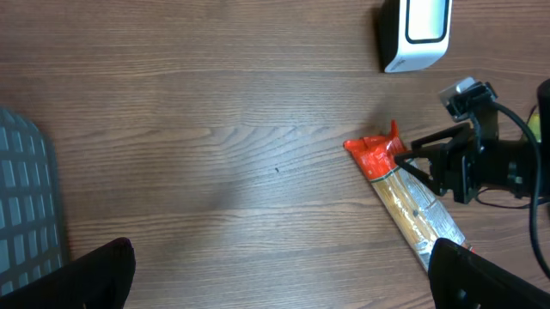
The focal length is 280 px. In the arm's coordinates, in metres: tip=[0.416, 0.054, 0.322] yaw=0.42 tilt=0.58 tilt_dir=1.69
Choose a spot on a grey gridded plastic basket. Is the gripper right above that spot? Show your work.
Grey gridded plastic basket: pixel (33, 243)
Going straight down, the gripper lands at: (232, 198)
Error right in the picture ≈ -0.206 m
Error up in the picture ≈ -0.040 m
Picture right, in the arm's axes = (cos(yaw), sin(yaw)) = (cos(0.42), sin(0.42)) = (0.913, 0.408)
Picture up, in the arm's axes = (-sin(yaw), cos(yaw)) = (-0.408, 0.913)
Move = error right * picture right + error up * picture up = -0.206 * (0.913, 0.408) + (-0.040) * (-0.408, 0.913) = (-0.172, -0.121) m
Target = tip + move = (0.416, 0.054) + (-0.172, -0.121) = (0.244, -0.067) m
Distance to move = sqrt((-0.172)^2 + (-0.121)^2) = 0.210 m
Lined up (within 0.02 m)? 0.210 >= 0.02, so no
